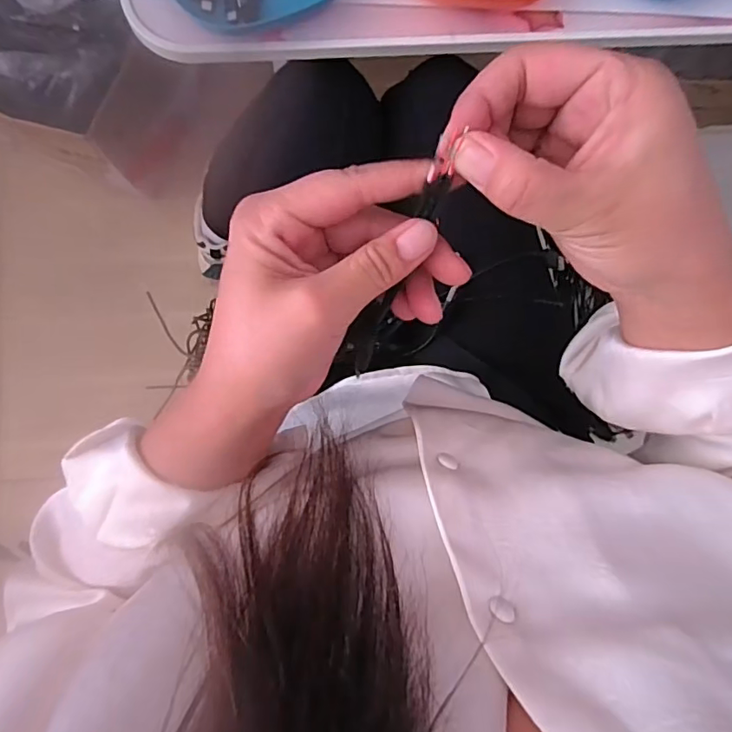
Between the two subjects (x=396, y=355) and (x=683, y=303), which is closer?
(x=683, y=303)

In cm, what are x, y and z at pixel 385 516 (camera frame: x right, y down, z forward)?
(0.8, 6.6, 24.3)

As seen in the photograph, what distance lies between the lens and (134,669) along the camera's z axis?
194mm

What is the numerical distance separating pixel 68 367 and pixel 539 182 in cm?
88.9

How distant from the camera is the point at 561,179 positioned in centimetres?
18.0

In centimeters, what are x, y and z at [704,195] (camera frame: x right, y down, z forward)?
(12.4, -6.3, 19.1)

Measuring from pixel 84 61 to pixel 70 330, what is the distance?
42.4 cm

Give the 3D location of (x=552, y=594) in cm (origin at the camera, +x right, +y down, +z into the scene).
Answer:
(7.6, 9.2, 22.6)

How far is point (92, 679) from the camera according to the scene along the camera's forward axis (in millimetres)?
191

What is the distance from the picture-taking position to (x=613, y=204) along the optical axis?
185 mm

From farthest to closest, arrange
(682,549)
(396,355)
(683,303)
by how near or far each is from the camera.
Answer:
(396,355) → (682,549) → (683,303)

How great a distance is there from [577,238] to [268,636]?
18.3cm

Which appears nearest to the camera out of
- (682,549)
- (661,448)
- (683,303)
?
(683,303)

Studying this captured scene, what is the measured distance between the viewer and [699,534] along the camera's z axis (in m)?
0.244

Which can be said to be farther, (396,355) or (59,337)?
(59,337)

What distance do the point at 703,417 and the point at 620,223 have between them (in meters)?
0.131

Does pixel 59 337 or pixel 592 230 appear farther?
pixel 59 337

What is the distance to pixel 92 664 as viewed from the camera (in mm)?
195

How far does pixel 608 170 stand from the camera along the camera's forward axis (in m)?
0.185

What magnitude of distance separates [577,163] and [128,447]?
237 mm

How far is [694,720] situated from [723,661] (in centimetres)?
3.0

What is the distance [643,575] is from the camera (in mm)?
228

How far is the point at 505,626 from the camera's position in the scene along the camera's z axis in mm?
218
